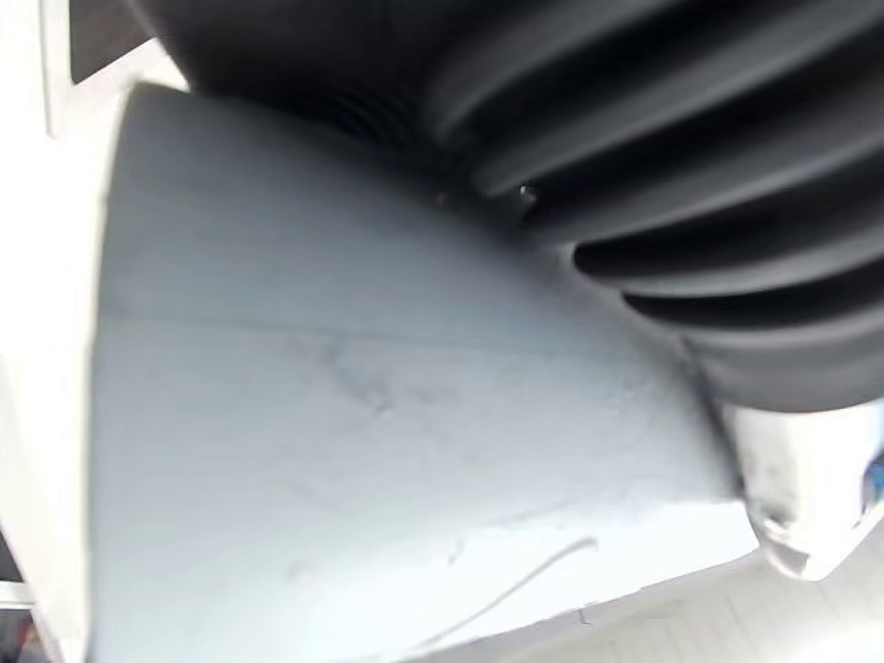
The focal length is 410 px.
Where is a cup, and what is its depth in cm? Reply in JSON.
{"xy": [358, 442], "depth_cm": 5.9}
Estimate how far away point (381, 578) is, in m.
0.061
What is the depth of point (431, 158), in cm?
6.5
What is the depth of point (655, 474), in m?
0.084
